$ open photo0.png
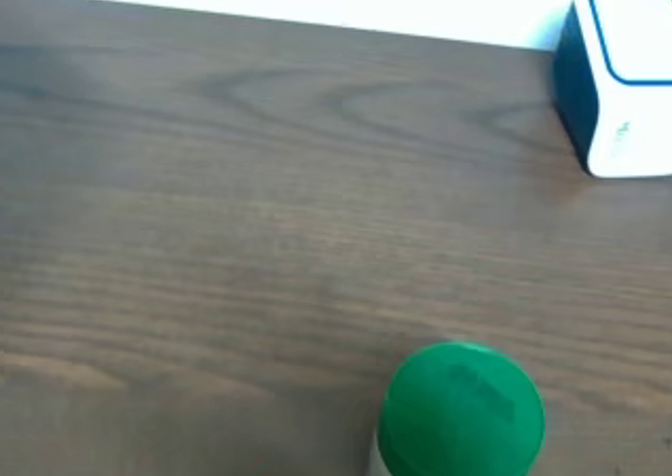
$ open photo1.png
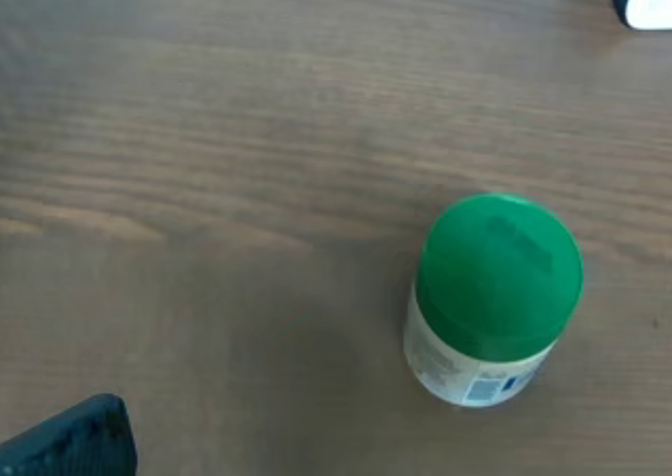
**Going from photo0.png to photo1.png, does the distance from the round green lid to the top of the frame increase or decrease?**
decrease

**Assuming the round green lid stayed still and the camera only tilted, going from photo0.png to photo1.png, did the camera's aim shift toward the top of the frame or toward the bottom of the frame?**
toward the bottom of the frame

